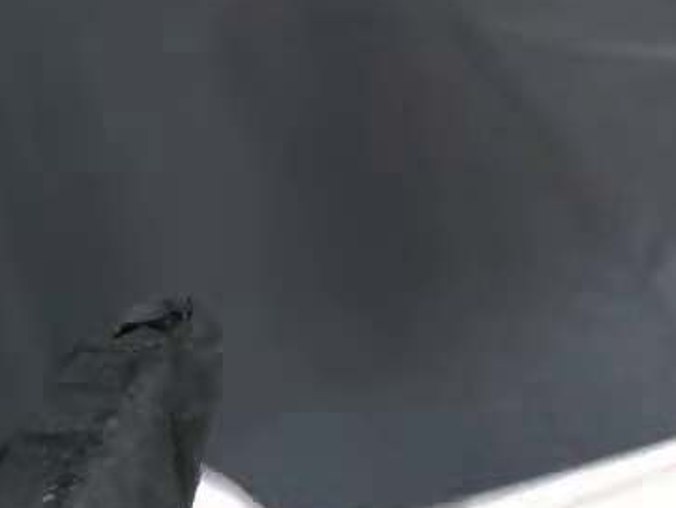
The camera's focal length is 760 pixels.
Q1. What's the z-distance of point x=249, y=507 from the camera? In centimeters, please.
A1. 17 cm.

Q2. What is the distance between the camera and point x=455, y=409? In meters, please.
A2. 0.21 m.

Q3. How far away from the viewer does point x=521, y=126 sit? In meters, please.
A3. 0.31 m.

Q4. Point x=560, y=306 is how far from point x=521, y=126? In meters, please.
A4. 0.09 m.

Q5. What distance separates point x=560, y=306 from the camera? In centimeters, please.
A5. 25 cm.

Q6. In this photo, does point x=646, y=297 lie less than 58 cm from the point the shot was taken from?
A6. Yes.

